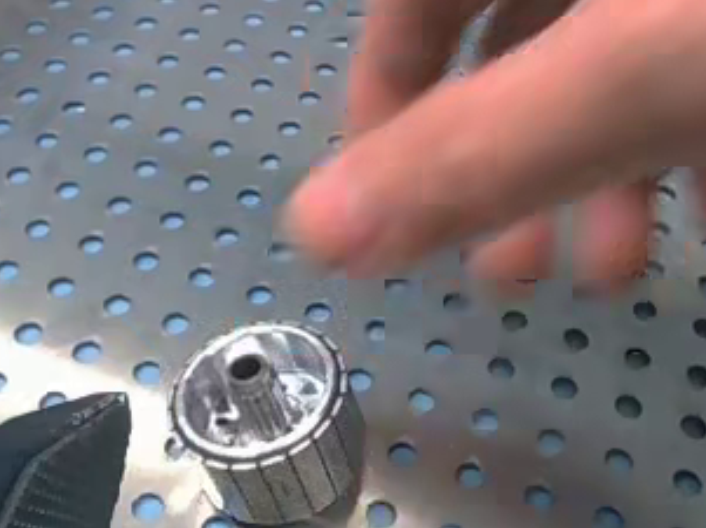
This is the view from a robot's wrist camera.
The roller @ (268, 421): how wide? 3.4 centimeters
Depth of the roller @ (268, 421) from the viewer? 18.4 centimeters
